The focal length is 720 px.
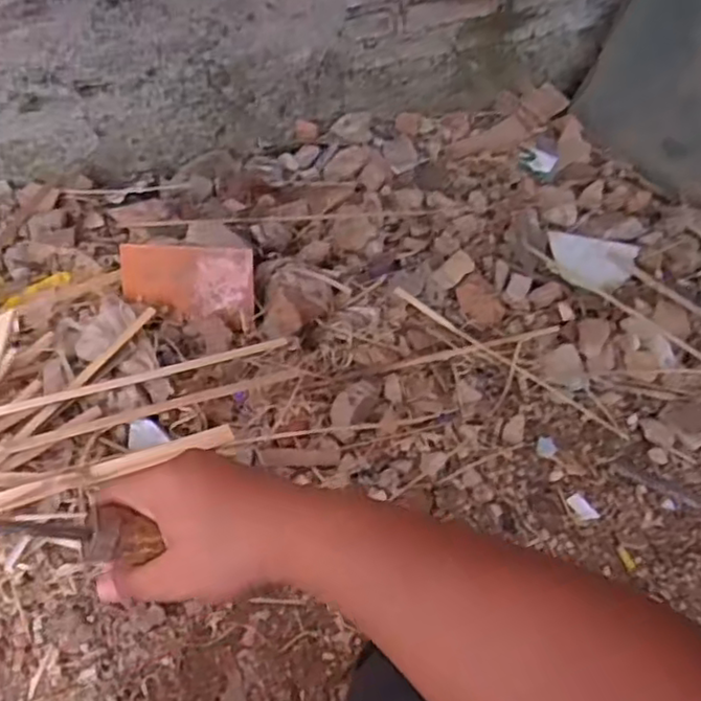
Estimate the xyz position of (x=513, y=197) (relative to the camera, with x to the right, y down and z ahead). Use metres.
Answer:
(0.319, -0.301, 1.406)

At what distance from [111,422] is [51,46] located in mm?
664

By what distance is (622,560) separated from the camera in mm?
927

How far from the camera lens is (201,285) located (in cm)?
106.4

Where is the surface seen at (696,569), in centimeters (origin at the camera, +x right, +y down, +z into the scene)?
(44.5, 28.2, 92.2)

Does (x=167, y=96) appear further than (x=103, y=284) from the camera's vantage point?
Yes

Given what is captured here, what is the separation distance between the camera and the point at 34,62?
3.866 ft

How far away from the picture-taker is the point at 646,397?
1.10 meters

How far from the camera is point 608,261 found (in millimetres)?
1301

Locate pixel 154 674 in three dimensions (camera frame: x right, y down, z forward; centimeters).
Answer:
(-22.0, 36.4, 80.5)

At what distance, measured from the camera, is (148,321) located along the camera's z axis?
1052 mm

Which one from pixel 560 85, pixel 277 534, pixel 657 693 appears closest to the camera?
pixel 657 693

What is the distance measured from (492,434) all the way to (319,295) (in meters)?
0.34

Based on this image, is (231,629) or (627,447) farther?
(627,447)

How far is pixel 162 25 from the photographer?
47.86 inches

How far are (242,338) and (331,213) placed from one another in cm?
36.2

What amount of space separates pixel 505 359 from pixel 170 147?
759mm

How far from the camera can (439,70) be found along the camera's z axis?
5.017 ft

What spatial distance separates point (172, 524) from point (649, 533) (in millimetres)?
758

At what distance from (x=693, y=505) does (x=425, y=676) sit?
766mm

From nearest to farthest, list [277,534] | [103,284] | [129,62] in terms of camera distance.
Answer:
1. [277,534]
2. [103,284]
3. [129,62]

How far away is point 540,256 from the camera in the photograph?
129.9cm

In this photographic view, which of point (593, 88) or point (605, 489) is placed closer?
point (605, 489)
